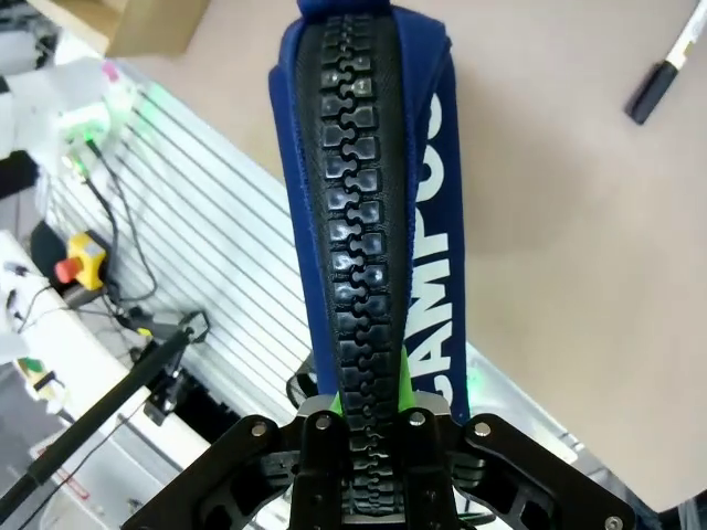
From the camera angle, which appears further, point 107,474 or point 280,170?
point 107,474

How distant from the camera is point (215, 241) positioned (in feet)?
1.80

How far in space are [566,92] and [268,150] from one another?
22.2 cm

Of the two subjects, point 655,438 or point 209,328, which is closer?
point 655,438

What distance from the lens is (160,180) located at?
53.7cm

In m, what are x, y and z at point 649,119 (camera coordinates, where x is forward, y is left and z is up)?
(0.200, -0.194, 0.100)

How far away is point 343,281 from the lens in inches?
3.48

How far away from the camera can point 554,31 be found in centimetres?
20.0

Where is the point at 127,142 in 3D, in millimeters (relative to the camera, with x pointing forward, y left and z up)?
(526, 346, 198)

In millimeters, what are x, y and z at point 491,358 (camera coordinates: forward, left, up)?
(317, -114, -72)

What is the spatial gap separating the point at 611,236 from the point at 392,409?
0.754ft

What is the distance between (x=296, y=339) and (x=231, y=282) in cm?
12.7

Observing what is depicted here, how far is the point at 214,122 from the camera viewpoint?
12.08 inches

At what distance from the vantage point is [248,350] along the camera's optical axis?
0.62m

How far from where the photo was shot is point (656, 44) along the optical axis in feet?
0.57

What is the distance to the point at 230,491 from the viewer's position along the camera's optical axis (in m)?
0.09

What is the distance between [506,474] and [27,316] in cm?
95.4

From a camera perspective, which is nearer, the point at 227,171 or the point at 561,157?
the point at 561,157

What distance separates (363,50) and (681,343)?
1.115ft

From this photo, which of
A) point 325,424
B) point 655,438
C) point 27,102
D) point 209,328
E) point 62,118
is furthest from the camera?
point 209,328

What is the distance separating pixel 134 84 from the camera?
1.562ft

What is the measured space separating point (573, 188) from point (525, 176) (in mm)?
35

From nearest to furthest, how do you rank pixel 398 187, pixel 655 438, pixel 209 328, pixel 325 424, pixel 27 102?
pixel 398 187 < pixel 325 424 < pixel 655 438 < pixel 27 102 < pixel 209 328
